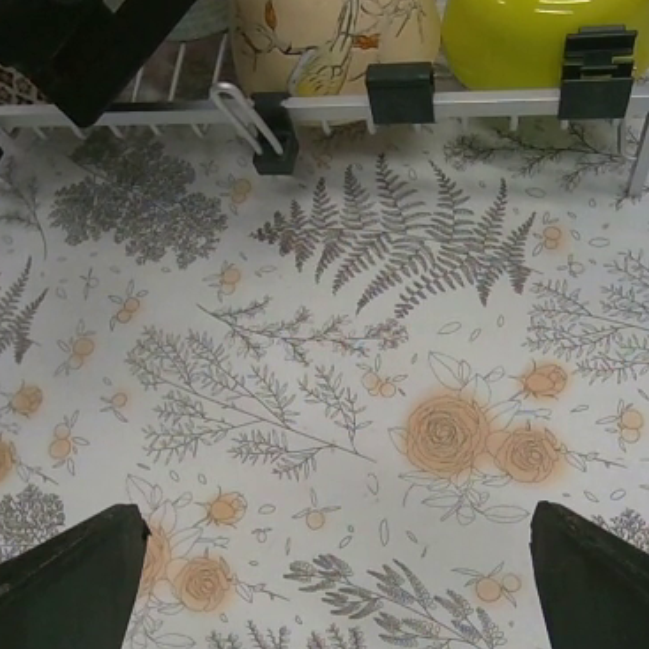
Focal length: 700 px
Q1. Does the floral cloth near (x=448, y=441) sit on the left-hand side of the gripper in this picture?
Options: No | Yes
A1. No

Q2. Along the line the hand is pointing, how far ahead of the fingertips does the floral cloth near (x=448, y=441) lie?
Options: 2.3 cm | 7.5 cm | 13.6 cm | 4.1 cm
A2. 13.6 cm

